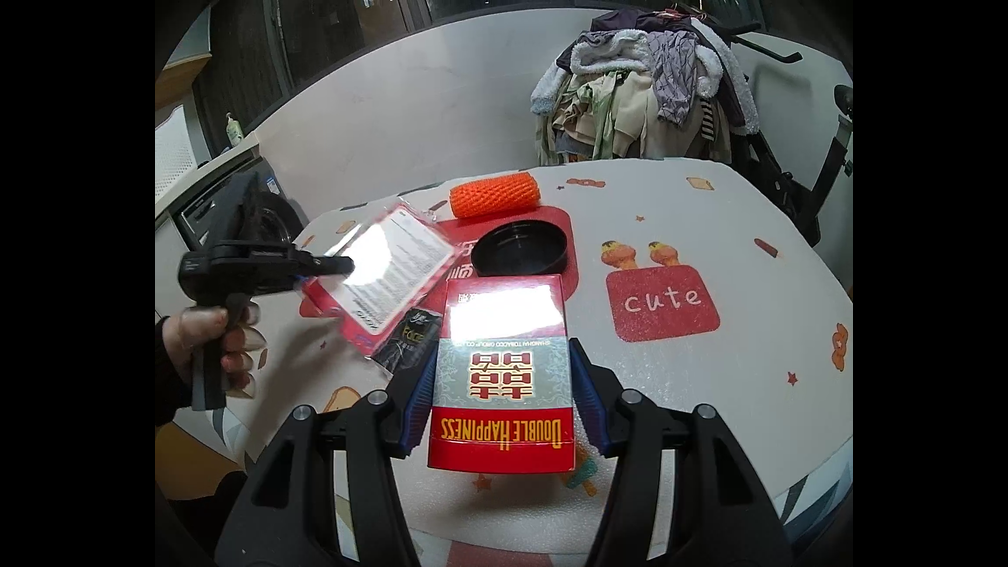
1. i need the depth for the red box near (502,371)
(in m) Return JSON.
{"value_m": 0.101}
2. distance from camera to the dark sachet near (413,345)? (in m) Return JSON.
{"value_m": 0.197}
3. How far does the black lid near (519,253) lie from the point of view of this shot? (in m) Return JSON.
{"value_m": 0.274}
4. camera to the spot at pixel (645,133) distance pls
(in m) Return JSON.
{"value_m": 0.518}
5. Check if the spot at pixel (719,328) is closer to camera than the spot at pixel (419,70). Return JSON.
{"value": true}
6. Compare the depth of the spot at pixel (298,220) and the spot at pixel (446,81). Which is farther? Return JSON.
{"value": "spot at pixel (298,220)"}
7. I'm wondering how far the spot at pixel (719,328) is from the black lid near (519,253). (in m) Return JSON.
{"value_m": 0.202}
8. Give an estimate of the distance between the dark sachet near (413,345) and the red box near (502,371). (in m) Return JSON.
{"value_m": 0.120}
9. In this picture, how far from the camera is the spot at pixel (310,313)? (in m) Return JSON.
{"value_m": 0.293}
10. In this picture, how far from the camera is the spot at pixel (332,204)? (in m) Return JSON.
{"value_m": 1.097}
